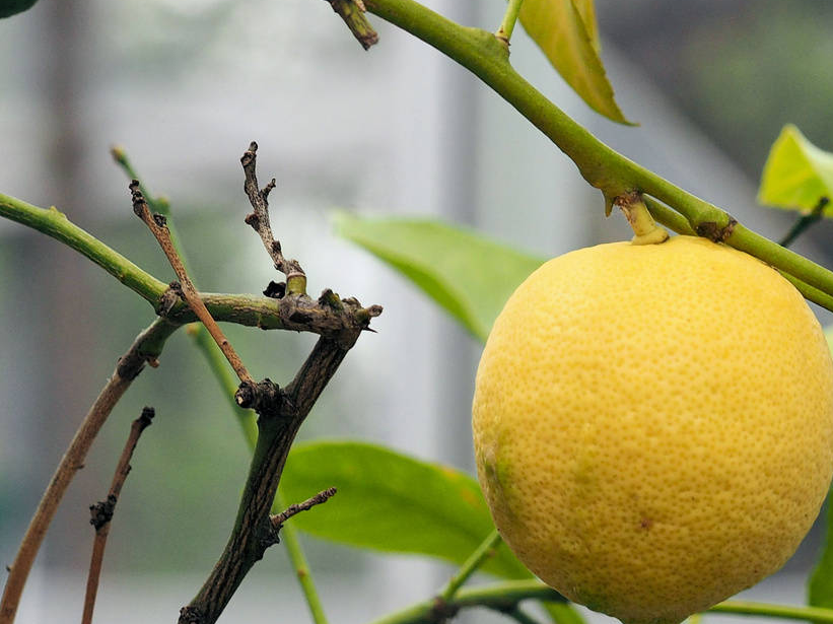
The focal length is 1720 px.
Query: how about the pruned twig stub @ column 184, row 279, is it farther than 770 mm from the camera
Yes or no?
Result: No.
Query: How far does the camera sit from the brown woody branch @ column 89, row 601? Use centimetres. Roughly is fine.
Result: Depth: 33 cm.
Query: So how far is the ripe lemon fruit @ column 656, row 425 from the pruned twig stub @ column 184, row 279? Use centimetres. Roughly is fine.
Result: They're about 9 cm apart.
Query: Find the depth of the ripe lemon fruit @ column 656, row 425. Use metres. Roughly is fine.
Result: 0.31 m.
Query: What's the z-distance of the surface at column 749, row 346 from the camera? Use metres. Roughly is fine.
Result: That's 0.32 m.
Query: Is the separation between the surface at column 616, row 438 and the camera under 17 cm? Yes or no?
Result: No.
